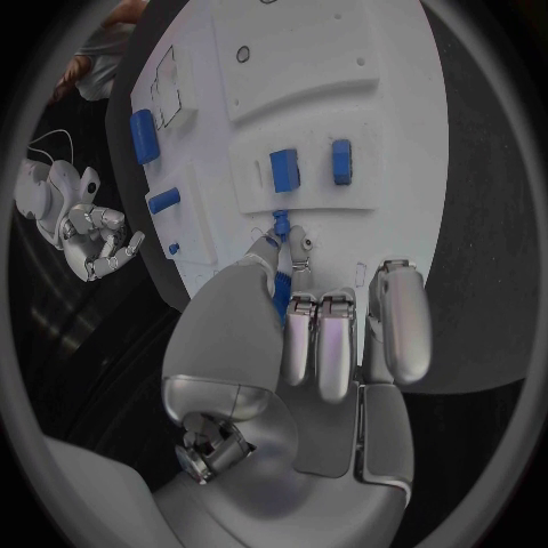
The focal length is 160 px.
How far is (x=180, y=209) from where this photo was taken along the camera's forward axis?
0.162 metres

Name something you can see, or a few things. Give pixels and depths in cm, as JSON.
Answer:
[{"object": "small blue peg", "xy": [282, 224], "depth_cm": 12.1}]

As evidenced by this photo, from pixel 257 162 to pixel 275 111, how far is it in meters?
0.036

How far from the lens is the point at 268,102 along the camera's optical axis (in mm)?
84

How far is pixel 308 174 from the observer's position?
9.9 centimetres

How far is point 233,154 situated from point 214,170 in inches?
1.37

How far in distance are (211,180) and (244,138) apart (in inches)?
2.19

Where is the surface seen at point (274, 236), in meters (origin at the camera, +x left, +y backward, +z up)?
(0.001, -0.126, 0.025)

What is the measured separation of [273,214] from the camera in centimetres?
12.3

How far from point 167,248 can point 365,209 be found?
267 mm

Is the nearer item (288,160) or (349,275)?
(288,160)

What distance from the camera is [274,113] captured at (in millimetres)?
94

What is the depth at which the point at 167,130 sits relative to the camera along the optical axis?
5.23 inches

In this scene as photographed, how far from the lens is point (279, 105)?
0.089m

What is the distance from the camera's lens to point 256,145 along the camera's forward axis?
0.340 feet

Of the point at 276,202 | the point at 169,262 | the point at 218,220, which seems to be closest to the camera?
the point at 276,202

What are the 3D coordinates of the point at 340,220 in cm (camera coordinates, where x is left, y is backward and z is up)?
(-5.1, -11.2, 3.4)
